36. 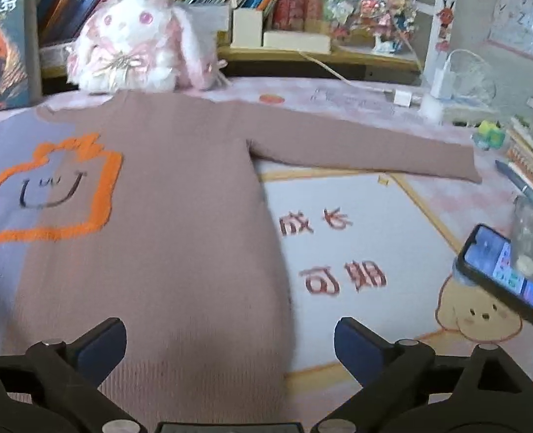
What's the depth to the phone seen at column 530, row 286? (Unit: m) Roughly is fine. 0.24 metres
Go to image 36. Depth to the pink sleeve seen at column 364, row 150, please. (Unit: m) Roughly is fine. 0.40 metres
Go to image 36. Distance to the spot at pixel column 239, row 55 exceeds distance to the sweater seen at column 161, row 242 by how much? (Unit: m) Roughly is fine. 0.33 metres
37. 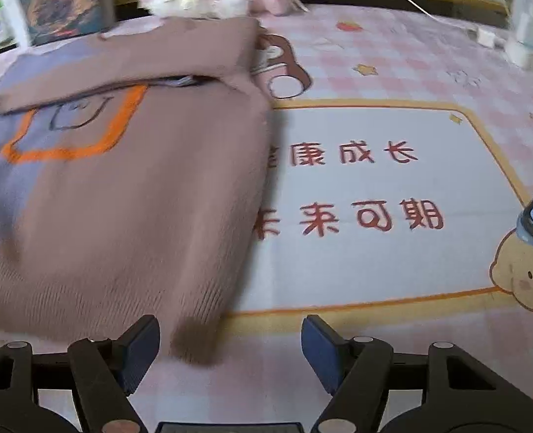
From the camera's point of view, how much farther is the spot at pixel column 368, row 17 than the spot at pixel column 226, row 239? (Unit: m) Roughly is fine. 0.27 metres
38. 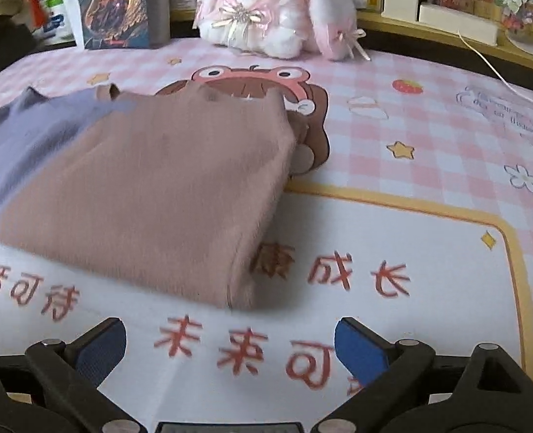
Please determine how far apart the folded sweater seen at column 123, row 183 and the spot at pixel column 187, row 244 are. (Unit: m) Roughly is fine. 0.08 metres
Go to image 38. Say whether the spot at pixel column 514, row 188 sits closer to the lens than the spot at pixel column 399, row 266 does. Nope
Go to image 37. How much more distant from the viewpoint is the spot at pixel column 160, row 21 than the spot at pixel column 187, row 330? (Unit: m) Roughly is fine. 0.32 metres
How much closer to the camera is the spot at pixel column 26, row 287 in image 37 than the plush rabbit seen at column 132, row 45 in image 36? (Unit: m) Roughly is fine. 0.26 metres
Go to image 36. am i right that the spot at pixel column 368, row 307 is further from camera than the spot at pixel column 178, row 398 Yep
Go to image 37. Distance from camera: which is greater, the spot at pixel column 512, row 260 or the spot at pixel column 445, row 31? The spot at pixel column 445, row 31
